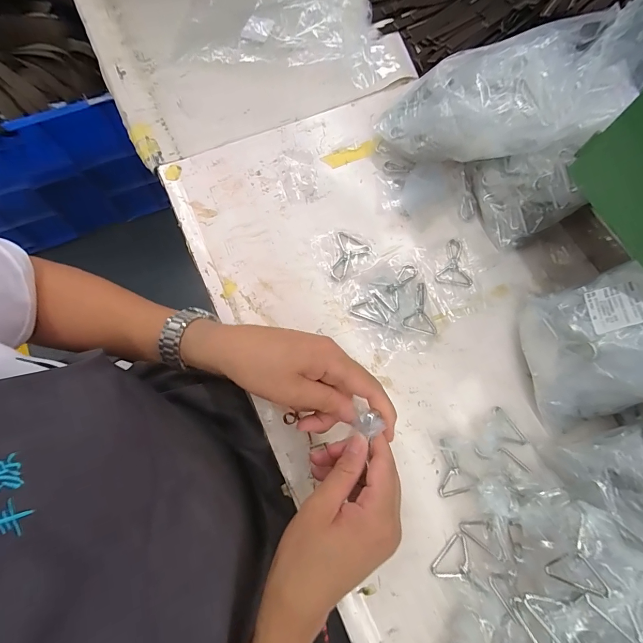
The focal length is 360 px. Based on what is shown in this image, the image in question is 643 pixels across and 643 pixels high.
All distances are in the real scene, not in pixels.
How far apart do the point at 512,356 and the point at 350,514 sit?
0.28m

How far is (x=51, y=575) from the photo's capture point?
7.03 inches

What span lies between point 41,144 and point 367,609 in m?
1.23

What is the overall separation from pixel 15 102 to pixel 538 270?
144.5 cm

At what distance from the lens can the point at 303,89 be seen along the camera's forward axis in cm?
52.4

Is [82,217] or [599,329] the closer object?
[599,329]

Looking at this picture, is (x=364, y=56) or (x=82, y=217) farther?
(x=82, y=217)

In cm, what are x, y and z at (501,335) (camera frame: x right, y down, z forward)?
(21.9, 1.7, 43.9)

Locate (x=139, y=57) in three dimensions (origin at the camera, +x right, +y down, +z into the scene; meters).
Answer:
(-0.276, -0.401, 0.546)

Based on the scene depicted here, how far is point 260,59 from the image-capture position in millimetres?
543

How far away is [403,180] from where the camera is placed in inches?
19.12

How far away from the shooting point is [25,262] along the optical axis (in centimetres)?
32.9

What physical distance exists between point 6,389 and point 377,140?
496mm

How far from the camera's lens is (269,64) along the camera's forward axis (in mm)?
542

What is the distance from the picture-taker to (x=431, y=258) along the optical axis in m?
0.47

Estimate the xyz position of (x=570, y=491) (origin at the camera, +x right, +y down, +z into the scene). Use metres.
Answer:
(0.241, 0.164, 0.347)

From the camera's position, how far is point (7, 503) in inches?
6.83

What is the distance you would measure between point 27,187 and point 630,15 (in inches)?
52.94

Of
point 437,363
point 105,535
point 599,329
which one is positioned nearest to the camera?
point 105,535

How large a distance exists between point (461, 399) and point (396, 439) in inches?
3.53

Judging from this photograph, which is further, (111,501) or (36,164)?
(36,164)

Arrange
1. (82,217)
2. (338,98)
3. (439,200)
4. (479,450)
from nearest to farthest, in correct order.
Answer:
(479,450), (439,200), (338,98), (82,217)

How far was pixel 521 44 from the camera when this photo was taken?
0.37m
